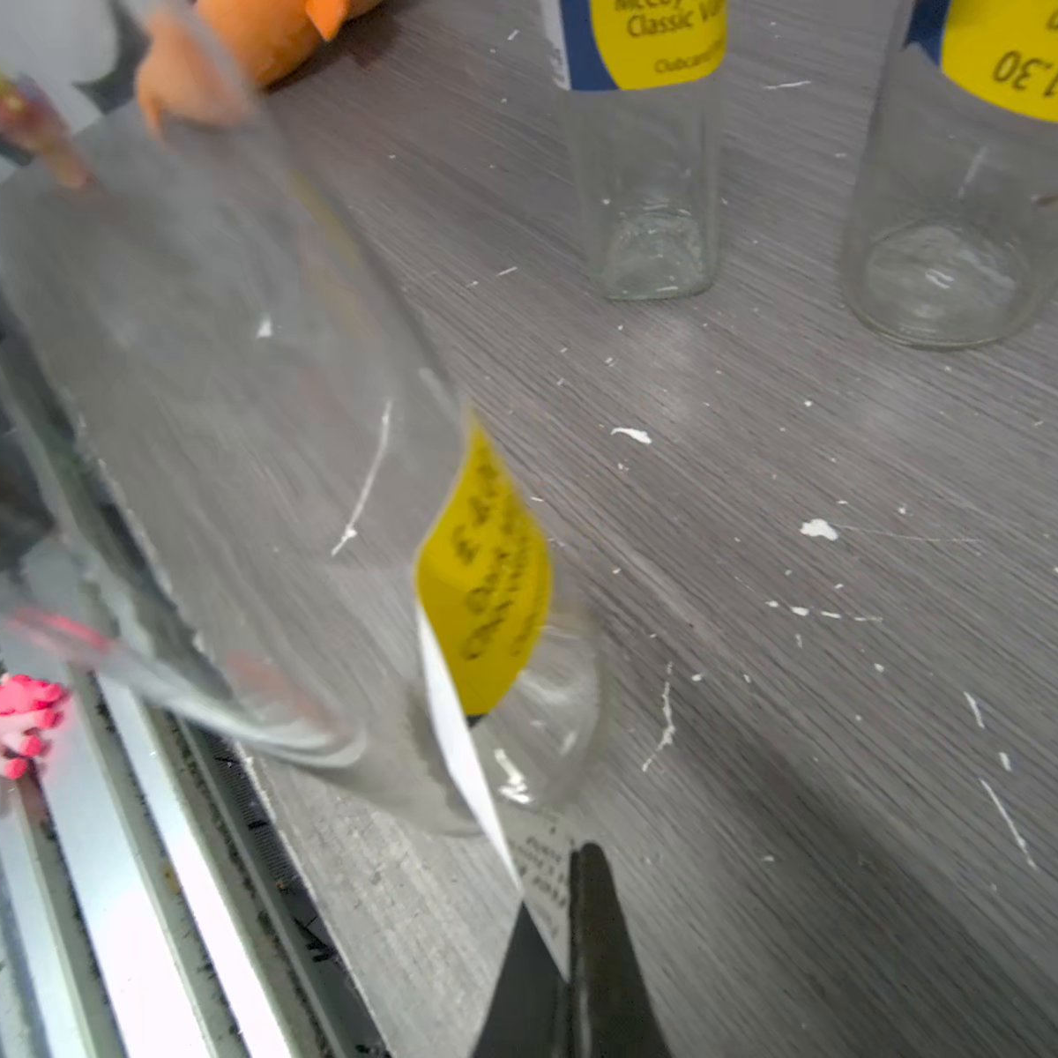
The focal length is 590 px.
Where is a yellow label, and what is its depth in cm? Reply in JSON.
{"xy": [657, 38], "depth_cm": 17.3}
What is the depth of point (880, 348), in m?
0.22
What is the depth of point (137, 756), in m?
0.21
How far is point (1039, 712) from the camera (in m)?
0.16
